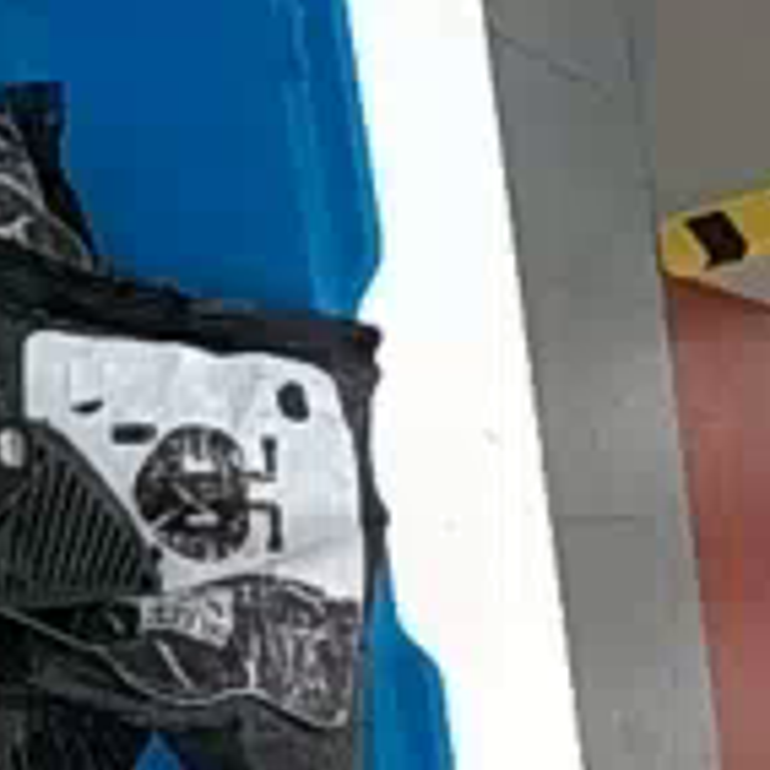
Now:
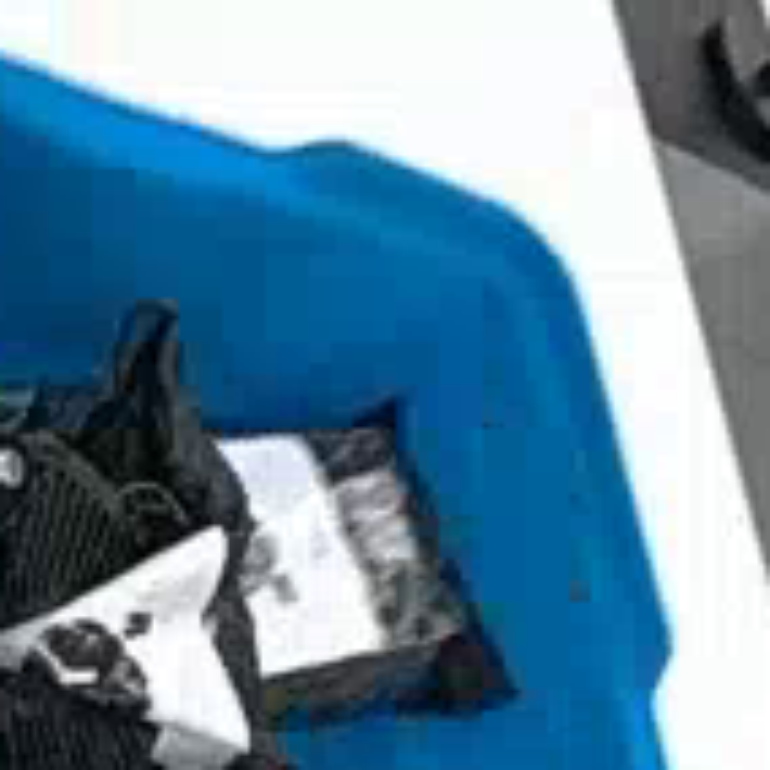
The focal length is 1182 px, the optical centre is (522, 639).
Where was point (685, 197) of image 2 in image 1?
out of view
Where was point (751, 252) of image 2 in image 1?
out of view
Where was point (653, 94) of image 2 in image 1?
out of view
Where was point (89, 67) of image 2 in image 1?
out of view
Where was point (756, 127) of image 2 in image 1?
out of view
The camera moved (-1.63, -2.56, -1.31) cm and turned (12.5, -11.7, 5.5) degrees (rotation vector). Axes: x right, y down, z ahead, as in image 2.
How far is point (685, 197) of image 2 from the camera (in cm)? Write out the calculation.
Match in image 1: out of view, so can't triangulate
Estimated depth ≈ 219.5 cm
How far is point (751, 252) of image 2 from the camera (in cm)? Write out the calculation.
Match in image 1: out of view, so can't triangulate
Estimated depth ≈ 230.2 cm
